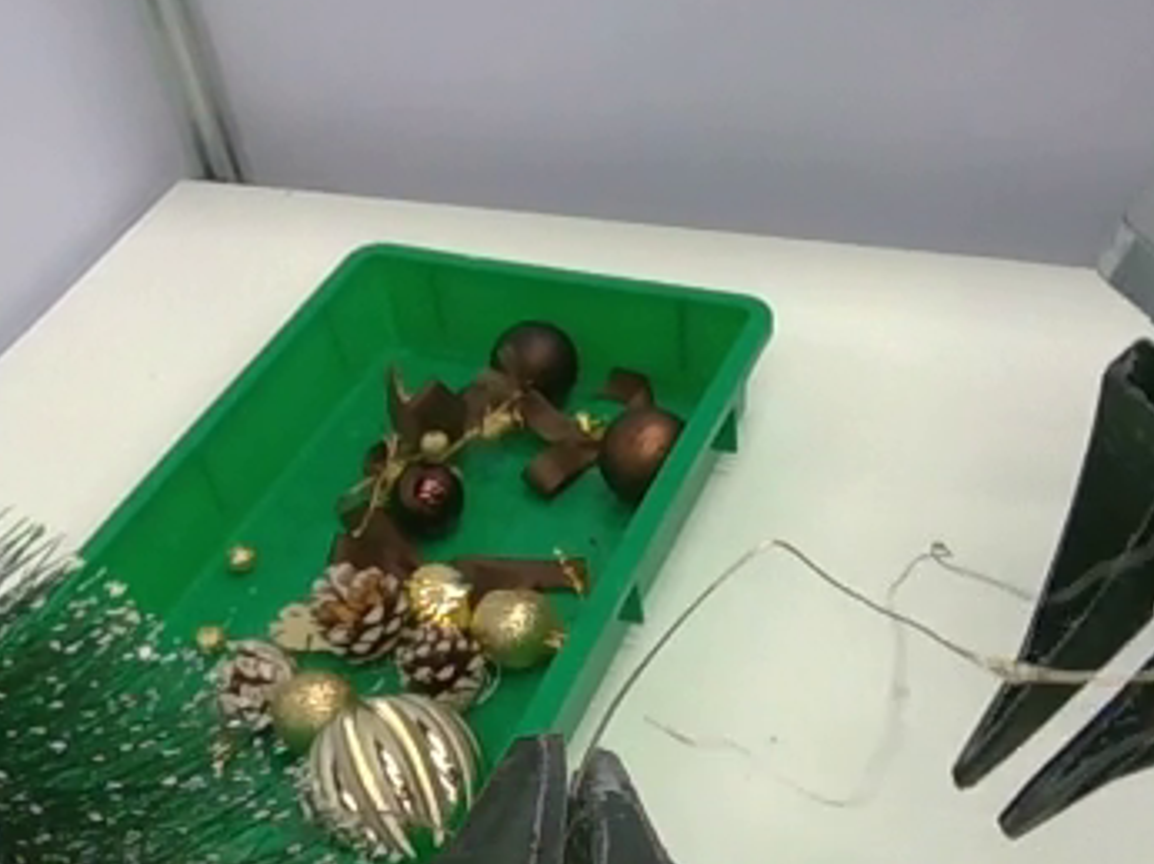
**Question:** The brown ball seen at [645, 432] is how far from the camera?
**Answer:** It's 62.8 centimeters away.

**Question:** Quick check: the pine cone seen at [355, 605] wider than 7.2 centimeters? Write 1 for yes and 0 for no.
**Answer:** 0

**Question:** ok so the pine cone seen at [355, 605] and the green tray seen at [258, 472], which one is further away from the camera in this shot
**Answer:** the green tray

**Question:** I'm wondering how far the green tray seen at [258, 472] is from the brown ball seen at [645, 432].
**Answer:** That's roughly 20.5 centimeters.

